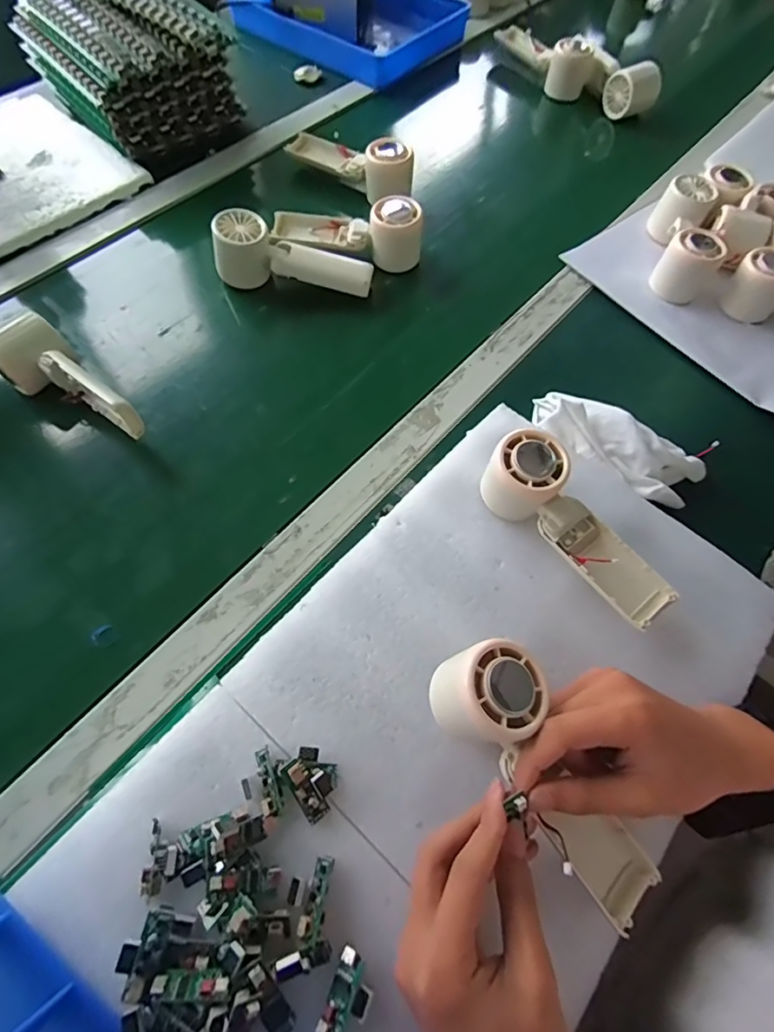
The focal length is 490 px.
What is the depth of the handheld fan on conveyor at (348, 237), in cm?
54.0
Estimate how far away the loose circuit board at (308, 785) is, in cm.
29.3
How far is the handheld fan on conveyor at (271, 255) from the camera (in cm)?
52.0
